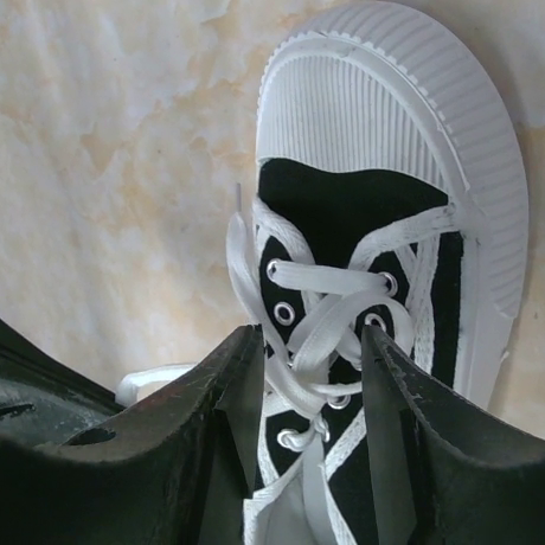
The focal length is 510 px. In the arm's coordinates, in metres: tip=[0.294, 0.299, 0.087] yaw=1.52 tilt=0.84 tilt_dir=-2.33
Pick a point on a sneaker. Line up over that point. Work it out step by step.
Sneaker: at (383, 245)
Where the gripper would land: (356, 308)
Gap right in the picture ~ 0.006 m
Gap up in the picture ~ 0.022 m
Picture right, in the arm's axes = (cos(yaw), sin(yaw)) = (cos(1.52), sin(1.52)) = (0.051, 0.999)
Picture up, in the arm's axes = (-sin(yaw), cos(yaw)) = (-0.999, 0.051)
Move = gap right * picture right + gap up * picture up = 0.006 * (0.051, 0.999) + 0.022 * (-0.999, 0.051) = (-0.022, 0.007) m
Goal = tip + move = (0.294, 0.299) + (-0.022, 0.007) = (0.272, 0.306) m
Distance to move = sqrt((-0.022)**2 + 0.007**2) = 0.023 m
Lined up before moving (within 0.02 m)? 0.023 >= 0.02, so no
